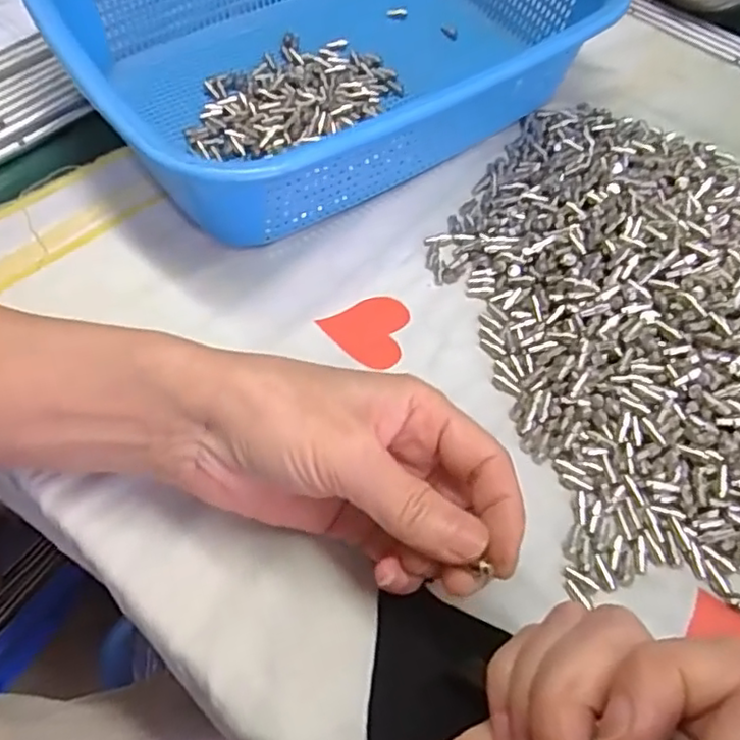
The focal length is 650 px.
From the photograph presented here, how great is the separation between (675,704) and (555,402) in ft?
0.478

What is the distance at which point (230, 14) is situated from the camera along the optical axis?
405 millimetres

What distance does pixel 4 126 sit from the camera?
353 mm

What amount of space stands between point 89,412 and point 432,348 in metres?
0.147

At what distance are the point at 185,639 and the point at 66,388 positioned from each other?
0.315 ft

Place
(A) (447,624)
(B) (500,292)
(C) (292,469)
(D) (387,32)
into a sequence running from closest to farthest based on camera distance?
(C) (292,469) < (A) (447,624) < (B) (500,292) < (D) (387,32)

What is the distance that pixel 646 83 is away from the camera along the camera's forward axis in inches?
15.89

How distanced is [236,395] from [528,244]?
0.178 m

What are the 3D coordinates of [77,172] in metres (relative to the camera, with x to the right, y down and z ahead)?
(-0.159, -0.108, 0.351)

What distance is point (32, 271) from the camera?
0.316 m

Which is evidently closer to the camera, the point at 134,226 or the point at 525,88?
the point at 134,226

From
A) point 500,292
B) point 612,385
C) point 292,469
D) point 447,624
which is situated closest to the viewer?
point 292,469

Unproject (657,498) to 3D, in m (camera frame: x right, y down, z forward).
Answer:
(0.113, 0.050, 0.260)

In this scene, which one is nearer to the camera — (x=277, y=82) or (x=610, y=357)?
(x=610, y=357)

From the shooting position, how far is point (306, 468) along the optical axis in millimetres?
200

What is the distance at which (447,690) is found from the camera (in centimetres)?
22.0

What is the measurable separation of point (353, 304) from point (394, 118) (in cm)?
8.7

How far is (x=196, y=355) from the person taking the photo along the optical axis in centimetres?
21.5

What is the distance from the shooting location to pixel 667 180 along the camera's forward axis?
32.8cm

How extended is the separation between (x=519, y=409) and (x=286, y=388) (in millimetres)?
118

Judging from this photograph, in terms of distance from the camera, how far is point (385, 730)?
21.9cm

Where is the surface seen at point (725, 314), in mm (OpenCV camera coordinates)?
(157, -25, 286)

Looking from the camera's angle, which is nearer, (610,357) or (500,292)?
(610,357)
